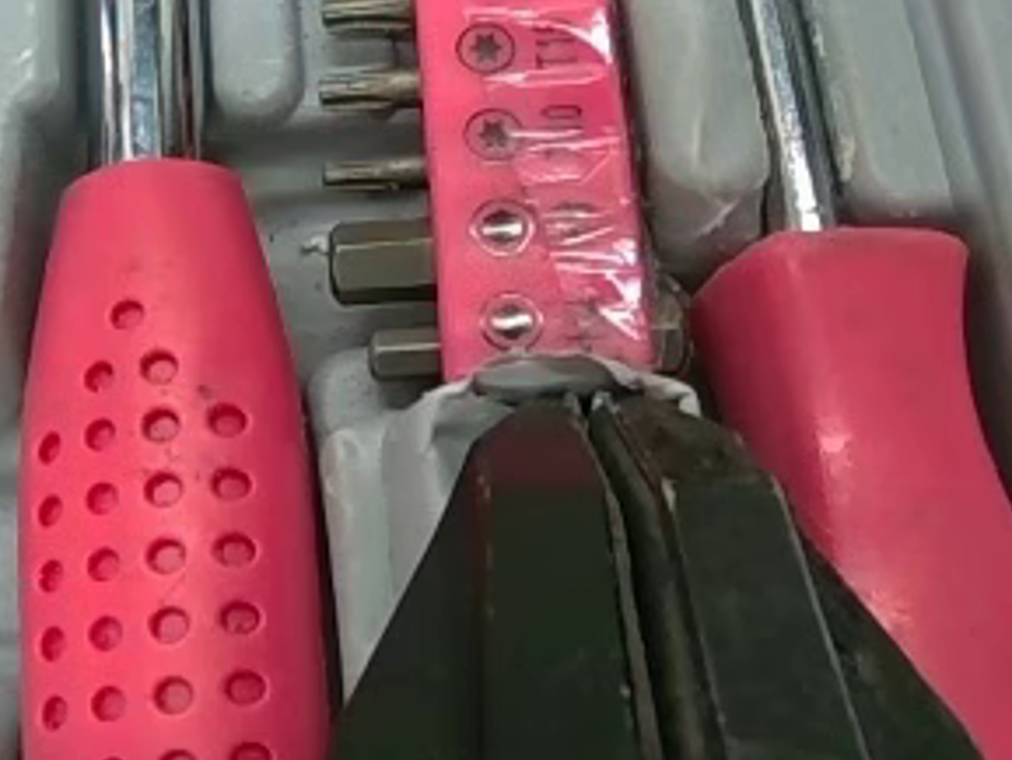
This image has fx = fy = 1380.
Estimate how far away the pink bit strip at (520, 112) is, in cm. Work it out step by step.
Physical size ~ 1.7 cm
Opposite edges: (420, 120), (626, 104)
Size in pixels = sqrt((626 - 420)**2 + (120 - 104)**2) = 207 px
Distance = focal length * physical size / size in pixels = 1380 * 1.7 / 207 = 11.3 cm
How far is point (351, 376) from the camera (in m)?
0.109
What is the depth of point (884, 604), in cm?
9.4
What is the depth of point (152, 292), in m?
0.102
